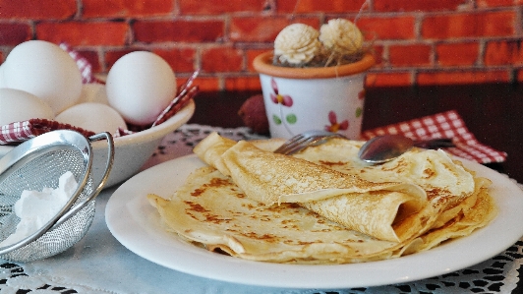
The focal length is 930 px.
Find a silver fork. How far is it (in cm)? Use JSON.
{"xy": [306, 142], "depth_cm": 68.1}
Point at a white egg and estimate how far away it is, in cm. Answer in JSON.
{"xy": [141, 87], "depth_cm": 69.0}
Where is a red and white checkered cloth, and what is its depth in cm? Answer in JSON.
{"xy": [443, 131], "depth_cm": 77.7}
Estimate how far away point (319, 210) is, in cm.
56.2
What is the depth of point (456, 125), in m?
0.778
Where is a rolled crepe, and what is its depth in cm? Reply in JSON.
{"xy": [321, 190], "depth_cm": 55.3}
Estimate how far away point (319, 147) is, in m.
0.679
